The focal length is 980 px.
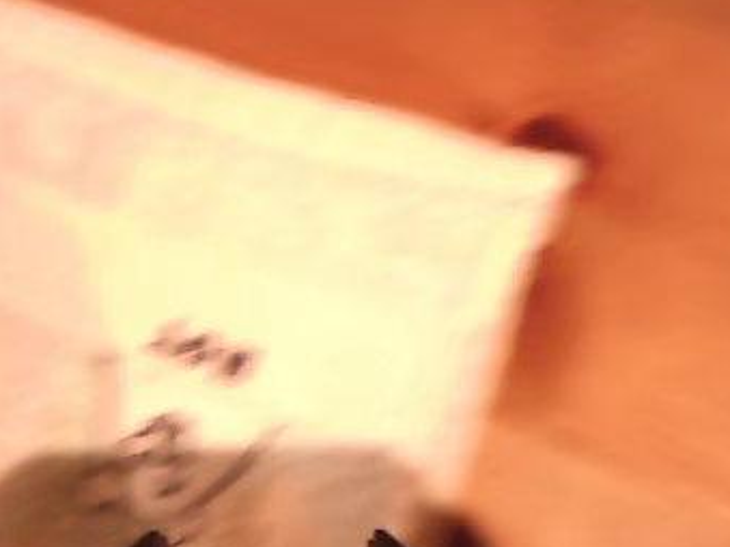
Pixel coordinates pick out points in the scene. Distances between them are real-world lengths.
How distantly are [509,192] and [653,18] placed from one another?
48 mm

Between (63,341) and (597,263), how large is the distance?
102mm

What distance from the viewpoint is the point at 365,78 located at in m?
0.207

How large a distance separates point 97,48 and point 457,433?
0.372 ft

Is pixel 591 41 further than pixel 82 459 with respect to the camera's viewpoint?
Yes

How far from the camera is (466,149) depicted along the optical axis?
19.9 centimetres

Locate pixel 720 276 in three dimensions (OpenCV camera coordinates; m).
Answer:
(0.064, 0.001, 0.187)

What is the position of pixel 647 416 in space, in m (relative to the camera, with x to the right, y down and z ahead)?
(0.049, 0.025, 0.177)

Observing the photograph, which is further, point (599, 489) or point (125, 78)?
point (125, 78)

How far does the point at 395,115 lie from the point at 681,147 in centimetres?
5.5

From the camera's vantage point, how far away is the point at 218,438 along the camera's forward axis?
0.178 meters

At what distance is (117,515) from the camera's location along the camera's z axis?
17.3 centimetres

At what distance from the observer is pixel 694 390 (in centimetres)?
17.9

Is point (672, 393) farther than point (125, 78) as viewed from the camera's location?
No

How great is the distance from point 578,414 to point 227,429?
0.063 metres

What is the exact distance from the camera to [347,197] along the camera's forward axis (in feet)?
0.643

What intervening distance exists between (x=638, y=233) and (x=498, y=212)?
26 mm

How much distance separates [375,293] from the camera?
0.616ft

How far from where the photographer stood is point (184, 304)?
0.188 metres

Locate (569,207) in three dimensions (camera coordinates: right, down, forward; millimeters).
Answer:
(38, -12, 194)

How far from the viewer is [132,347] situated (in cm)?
18.5
